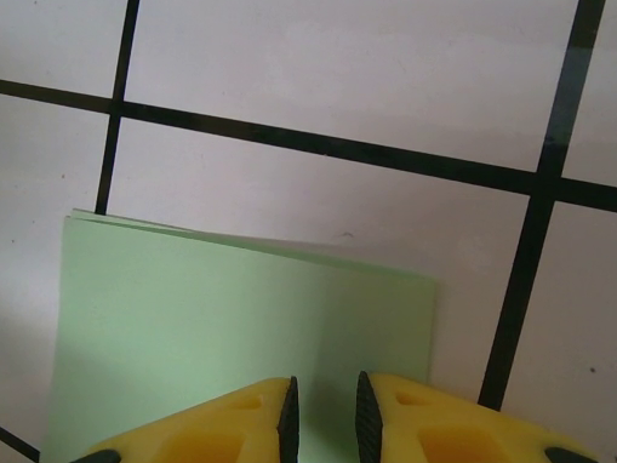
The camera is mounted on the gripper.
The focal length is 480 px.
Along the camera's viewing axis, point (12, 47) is 5 inches out.
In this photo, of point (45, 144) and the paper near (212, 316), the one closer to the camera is the paper near (212, 316).
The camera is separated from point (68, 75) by 5 inches.
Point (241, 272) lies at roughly 4 inches from the camera.
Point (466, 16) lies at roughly 3 inches from the camera.
